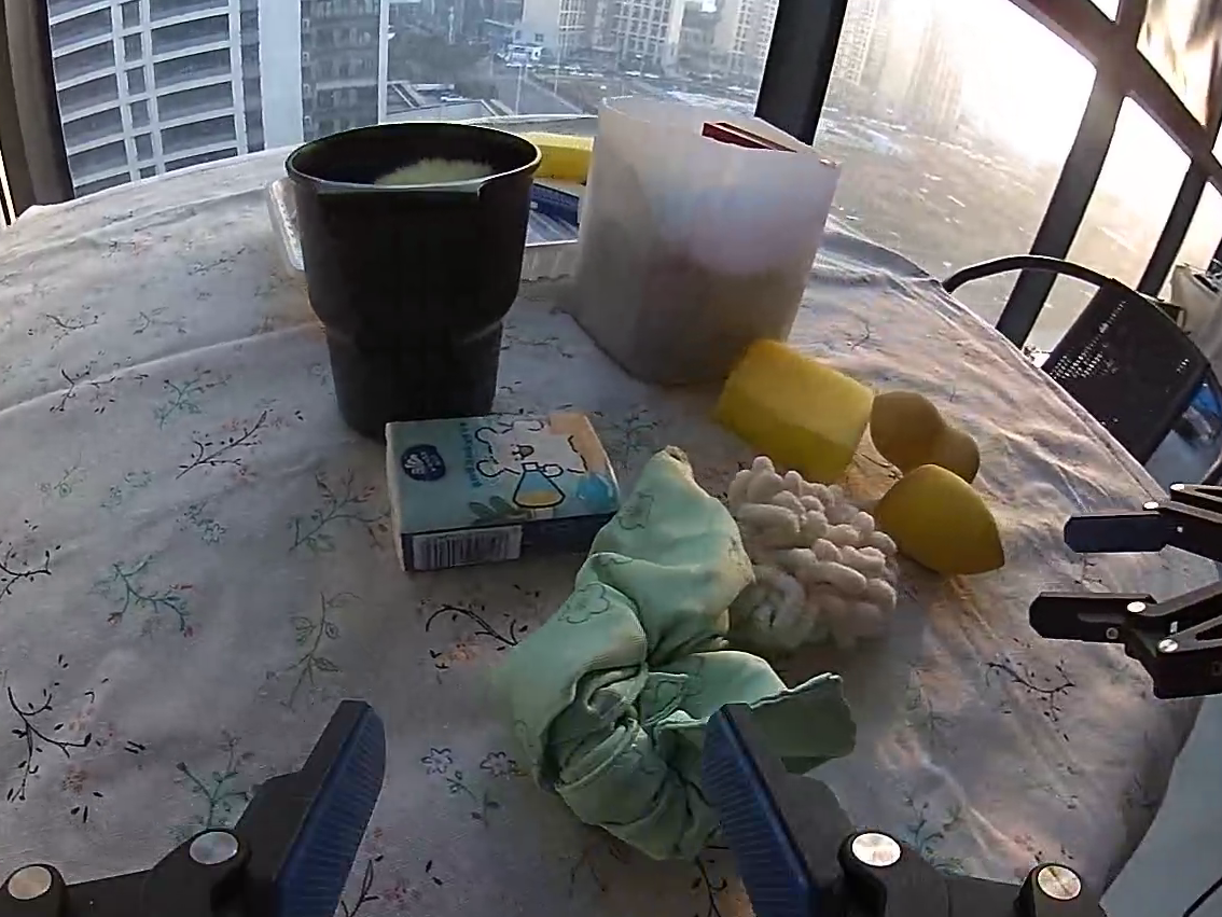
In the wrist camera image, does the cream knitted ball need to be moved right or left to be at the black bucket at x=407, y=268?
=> left
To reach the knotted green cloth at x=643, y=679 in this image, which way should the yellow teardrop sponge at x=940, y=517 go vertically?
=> down
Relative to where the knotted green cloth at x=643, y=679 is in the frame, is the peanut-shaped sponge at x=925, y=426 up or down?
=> up
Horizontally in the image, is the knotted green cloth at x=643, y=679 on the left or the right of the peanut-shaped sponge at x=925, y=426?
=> left
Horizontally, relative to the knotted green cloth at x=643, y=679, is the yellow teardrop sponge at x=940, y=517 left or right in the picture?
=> right
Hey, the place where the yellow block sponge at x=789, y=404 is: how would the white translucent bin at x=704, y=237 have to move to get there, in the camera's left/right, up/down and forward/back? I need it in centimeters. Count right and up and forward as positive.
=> (+4, -7, +2)
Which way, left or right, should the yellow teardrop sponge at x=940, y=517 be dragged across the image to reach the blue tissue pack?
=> left
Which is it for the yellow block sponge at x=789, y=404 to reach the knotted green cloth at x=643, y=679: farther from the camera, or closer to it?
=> closer
